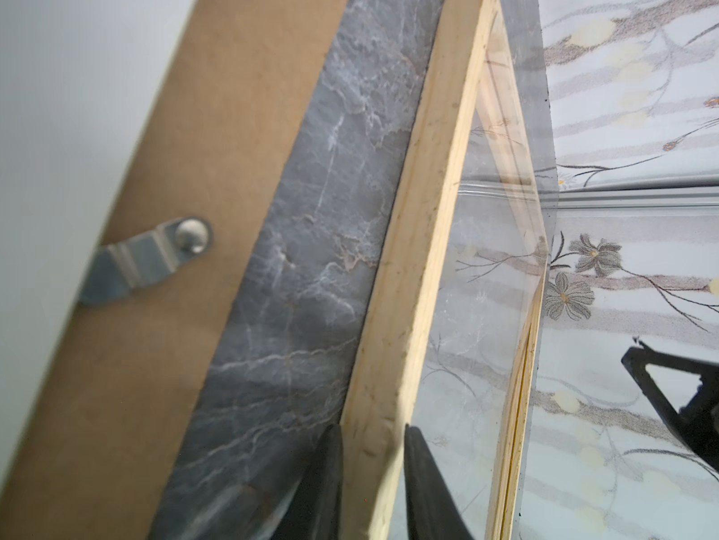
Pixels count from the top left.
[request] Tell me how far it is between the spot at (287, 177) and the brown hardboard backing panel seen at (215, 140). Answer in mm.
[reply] 20 mm
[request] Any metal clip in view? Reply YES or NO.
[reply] YES
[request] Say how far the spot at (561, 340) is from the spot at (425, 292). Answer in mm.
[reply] 688 mm
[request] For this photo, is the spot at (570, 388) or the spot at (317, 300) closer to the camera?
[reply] the spot at (317, 300)
